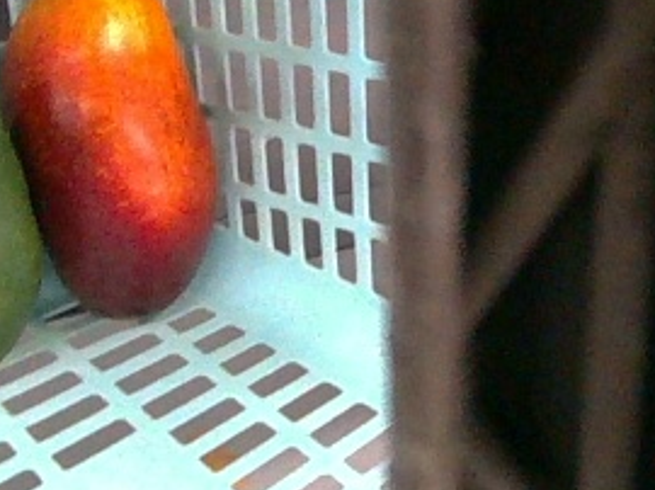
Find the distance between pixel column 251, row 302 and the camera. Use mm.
Looks like 327 mm.
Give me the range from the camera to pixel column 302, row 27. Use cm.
Pixel column 302, row 27 sits about 28.0 cm away.
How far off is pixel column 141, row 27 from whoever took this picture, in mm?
292 mm, roughly.
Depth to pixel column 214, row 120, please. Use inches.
12.6 in, roughly.
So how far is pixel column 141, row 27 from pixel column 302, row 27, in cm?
Best guess: 4.9 cm.
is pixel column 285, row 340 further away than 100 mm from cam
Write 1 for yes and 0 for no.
1
